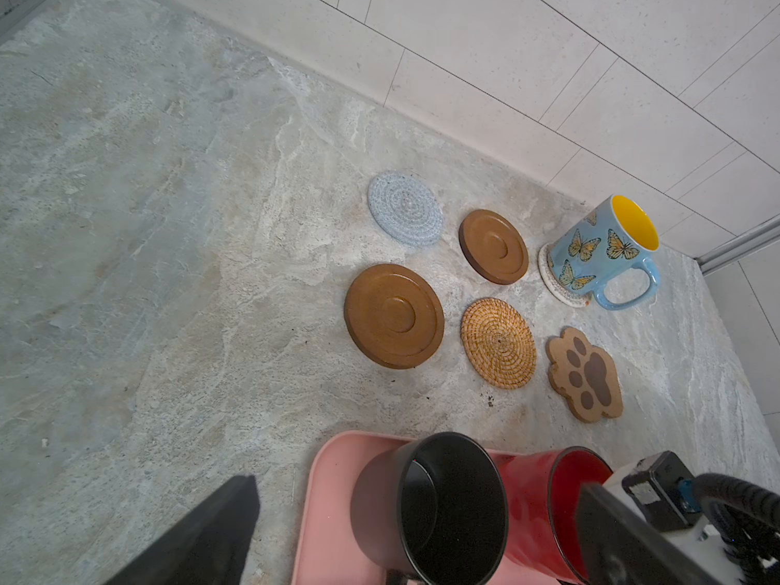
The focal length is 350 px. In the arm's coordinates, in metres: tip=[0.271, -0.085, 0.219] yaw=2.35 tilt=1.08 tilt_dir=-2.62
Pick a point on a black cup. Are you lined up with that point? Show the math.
Black cup: pixel (429, 499)
Where the gripper would land, going straight down: (288, 517)
Gap right in the image ≈ 0.113 m
Gap up in the image ≈ 0.012 m
Image right, in the arm's axes = (cos(yaw), sin(yaw)) = (cos(2.35), sin(2.35)) = (-0.703, 0.711)
Image up, in the arm's axes = (-sin(yaw), cos(yaw)) = (-0.711, -0.703)
Move = gap right * image right + gap up * image up = 0.113 * (-0.703, 0.711) + 0.012 * (-0.711, -0.703) = (-0.088, 0.072) m
New position = tip + move = (0.271, -0.085) + (-0.088, 0.072) = (0.183, -0.013) m
Length of the move = sqrt((-0.088)^2 + 0.072^2) = 0.114 m
Lined up (within 0.02 m)? 0.114 >= 0.02, so no
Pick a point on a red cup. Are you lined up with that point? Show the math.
Red cup: pixel (543, 478)
Where the gripper would land, going straight down: (288, 517)
Gap right in the image ≈ 0.158 m
Gap up in the image ≈ 0.020 m
Image right, in the arm's axes = (cos(yaw), sin(yaw)) = (cos(2.35), sin(2.35)) = (-0.703, 0.711)
Image up, in the arm's axes = (-sin(yaw), cos(yaw)) = (-0.711, -0.703)
Move = gap right * image right + gap up * image up = 0.158 * (-0.703, 0.711) + 0.020 * (-0.711, -0.703) = (-0.125, 0.098) m
New position = tip + move = (0.271, -0.085) + (-0.125, 0.098) = (0.146, 0.013) m
Length of the move = sqrt((-0.125)^2 + 0.098^2) = 0.159 m
Lined up (within 0.02 m)? 0.159 >= 0.02, so no
